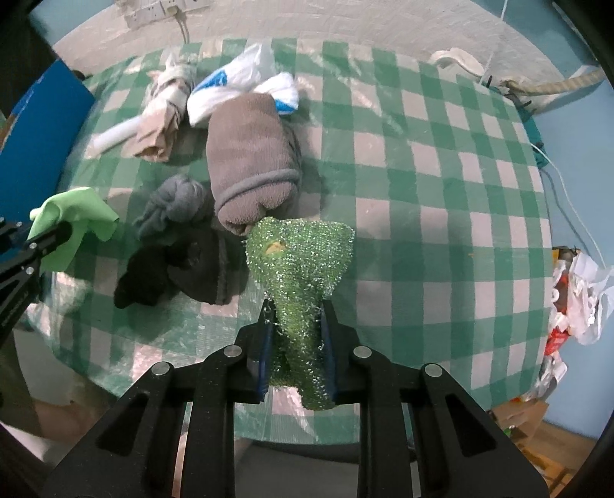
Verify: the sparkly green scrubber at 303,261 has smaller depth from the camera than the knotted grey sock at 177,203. yes
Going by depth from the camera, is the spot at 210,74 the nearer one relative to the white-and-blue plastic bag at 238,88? no
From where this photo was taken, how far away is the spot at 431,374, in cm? 6.1 cm
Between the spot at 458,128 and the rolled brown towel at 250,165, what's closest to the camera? the rolled brown towel at 250,165
